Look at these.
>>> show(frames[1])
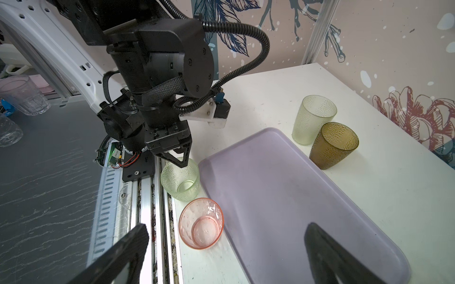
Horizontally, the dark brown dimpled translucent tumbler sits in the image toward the right.
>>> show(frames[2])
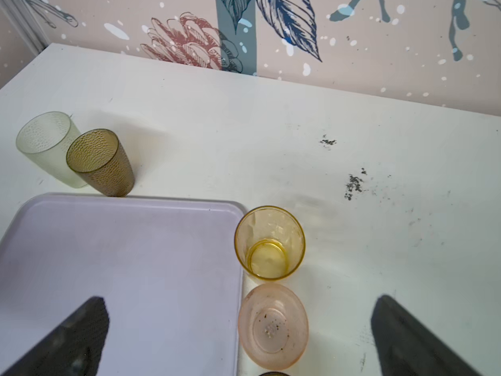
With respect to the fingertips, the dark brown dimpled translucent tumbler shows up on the left side of the frame.
